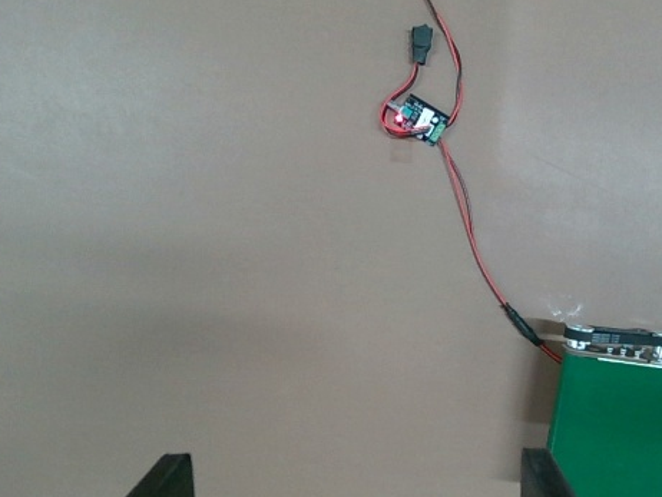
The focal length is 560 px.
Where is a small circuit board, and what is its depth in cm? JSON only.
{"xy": [417, 115], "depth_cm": 57.3}
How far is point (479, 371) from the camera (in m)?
0.613
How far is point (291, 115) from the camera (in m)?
0.580
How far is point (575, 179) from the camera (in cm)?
59.4
